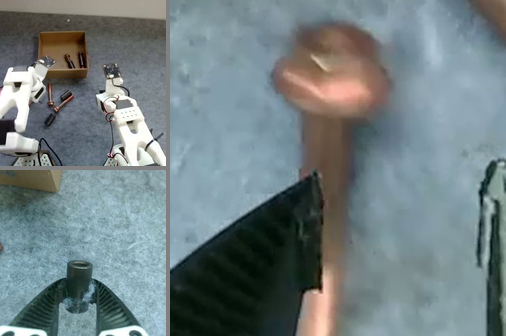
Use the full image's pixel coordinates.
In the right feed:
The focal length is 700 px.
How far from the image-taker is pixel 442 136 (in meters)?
0.134

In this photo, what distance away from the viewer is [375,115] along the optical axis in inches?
5.21

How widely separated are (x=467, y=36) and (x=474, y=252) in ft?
0.153

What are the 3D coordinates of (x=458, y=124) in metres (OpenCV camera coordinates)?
(0.023, -0.008, 0.132)

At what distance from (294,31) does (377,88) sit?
18mm

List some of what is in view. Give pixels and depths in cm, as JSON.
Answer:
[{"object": "copper bolt", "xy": [326, 172], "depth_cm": 13.7}]

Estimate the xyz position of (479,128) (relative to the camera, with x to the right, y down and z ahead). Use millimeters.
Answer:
(27, -7, 133)

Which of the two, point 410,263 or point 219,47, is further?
point 410,263

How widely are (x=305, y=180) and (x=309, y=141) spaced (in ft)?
0.042

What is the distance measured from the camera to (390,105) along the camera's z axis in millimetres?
131

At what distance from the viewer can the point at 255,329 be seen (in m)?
0.096

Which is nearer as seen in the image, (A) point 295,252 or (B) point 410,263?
(A) point 295,252

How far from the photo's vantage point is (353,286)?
0.500ft

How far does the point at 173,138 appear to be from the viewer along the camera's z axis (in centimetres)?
13.7

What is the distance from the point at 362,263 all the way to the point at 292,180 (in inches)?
0.94

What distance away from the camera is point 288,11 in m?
0.123

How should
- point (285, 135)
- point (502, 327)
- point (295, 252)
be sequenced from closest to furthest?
point (502, 327), point (295, 252), point (285, 135)

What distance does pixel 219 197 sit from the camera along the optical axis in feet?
0.469
